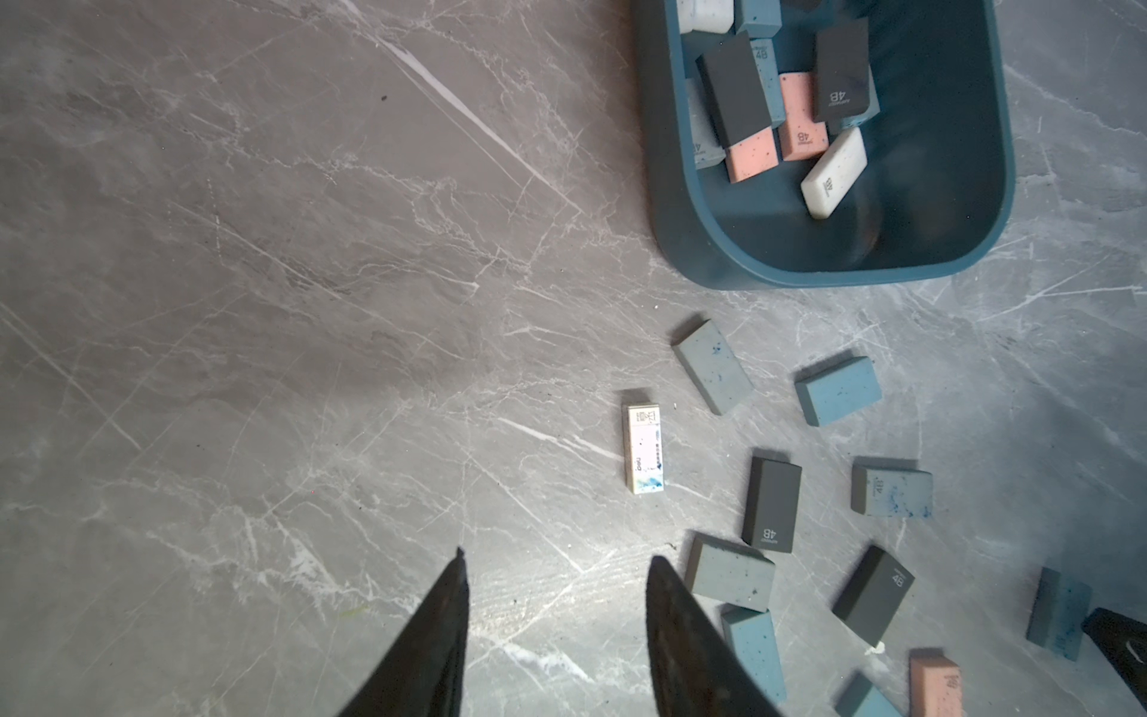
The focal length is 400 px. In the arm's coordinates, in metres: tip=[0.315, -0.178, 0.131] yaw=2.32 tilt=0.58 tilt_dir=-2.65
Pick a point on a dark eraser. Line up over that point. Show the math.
Dark eraser: at (878, 586)
Going straight down, the gripper lands at: (524, 477)
Gap right in the picture ≈ 0.200 m
Gap up in the picture ≈ -0.061 m
Picture right, in the arm's axes = (cos(yaw), sin(yaw)) = (cos(2.32), sin(2.32)) = (-0.681, 0.732)
Picture up, in the arm's axes = (-sin(yaw), cos(yaw)) = (-0.732, -0.681)
Move = gap right × picture right + gap up × picture up = 0.200 × (-0.681, 0.732) + (-0.061) × (-0.732, -0.681) = (-0.092, 0.188) m
New position = tip + move = (0.315, -0.178) + (-0.092, 0.188) = (0.223, 0.010) m
Distance to move = √((-0.092)² + 0.188²) = 0.209 m
Lined up before the move (within 0.02 m)? 0.209 ≥ 0.02, so no
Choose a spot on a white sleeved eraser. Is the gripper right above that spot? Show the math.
White sleeved eraser: at (826, 185)
Going straight down, the gripper lands at: (524, 477)
Gap right in the picture ≈ 0.167 m
Gap up in the picture ≈ 0.148 m
Picture right, in the arm's axes = (cos(yaw), sin(yaw)) = (cos(2.32), sin(2.32)) = (-0.681, 0.732)
Picture up, in the arm's axes = (-sin(yaw), cos(yaw)) = (-0.732, -0.681)
Move = gap right × picture right + gap up × picture up = 0.167 × (-0.681, 0.732) + 0.148 × (-0.732, -0.681) = (-0.222, 0.021) m
New position = tip + move = (0.315, -0.178) + (-0.222, 0.021) = (0.093, -0.157) m
Distance to move = √((-0.222)² + 0.021²) = 0.223 m
Lined up (within 0.02 m)? 0.223 ≥ 0.02, so no
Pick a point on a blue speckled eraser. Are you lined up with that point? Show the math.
Blue speckled eraser: at (838, 392)
Going straight down, the gripper lands at: (524, 477)
Gap right in the picture ≈ 0.179 m
Gap up in the picture ≈ 0.041 m
Picture right, in the arm's axes = (cos(yaw), sin(yaw)) = (cos(2.32), sin(2.32)) = (-0.681, 0.732)
Picture up, in the arm's axes = (-sin(yaw), cos(yaw)) = (-0.732, -0.681)
Move = gap right × picture right + gap up × picture up = 0.179 × (-0.681, 0.732) + 0.041 × (-0.732, -0.681) = (-0.152, 0.103) m
New position = tip + move = (0.315, -0.178) + (-0.152, 0.103) = (0.163, -0.075) m
Distance to move = √((-0.152)² + 0.103²) = 0.184 m
Lined up (within 0.02 m)? 0.184 ≥ 0.02, so no
